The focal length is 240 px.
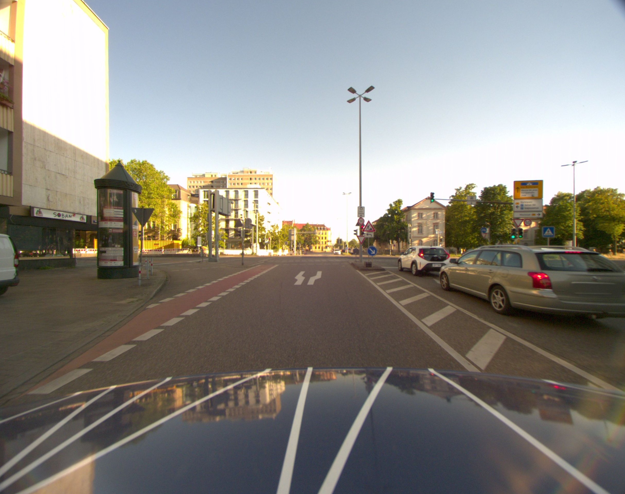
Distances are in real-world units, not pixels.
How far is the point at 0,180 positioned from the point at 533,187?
3207 centimetres

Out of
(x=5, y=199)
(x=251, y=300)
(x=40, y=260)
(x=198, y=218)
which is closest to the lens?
(x=251, y=300)

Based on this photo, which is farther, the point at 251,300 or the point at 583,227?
the point at 583,227

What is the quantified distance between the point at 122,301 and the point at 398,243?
68226mm

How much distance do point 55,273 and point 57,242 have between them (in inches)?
126

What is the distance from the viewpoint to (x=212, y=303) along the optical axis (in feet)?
22.6

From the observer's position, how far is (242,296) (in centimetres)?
780

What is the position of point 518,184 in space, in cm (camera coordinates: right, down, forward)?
(1670, -506, 1933)

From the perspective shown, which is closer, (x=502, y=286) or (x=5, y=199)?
(x=502, y=286)

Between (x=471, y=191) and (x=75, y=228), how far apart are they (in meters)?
72.4

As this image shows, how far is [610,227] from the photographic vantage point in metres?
35.7

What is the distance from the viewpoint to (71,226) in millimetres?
15109

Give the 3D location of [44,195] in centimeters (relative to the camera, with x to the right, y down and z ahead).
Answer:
(-1560, -296, 1356)

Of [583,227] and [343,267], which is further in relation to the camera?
[583,227]

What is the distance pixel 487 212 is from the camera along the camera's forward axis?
2193 inches

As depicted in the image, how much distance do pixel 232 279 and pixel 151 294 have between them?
4.17 metres

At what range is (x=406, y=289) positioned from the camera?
8.48 m

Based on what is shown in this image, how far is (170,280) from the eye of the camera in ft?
39.7

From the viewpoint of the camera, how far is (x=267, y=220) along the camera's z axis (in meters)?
70.7

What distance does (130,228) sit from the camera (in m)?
10.7

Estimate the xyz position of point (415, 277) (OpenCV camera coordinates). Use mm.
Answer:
(4889, 1483, 11286)

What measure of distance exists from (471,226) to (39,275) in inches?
2979

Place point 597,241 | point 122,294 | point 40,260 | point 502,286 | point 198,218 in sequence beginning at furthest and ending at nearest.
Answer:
point 597,241, point 198,218, point 40,260, point 122,294, point 502,286
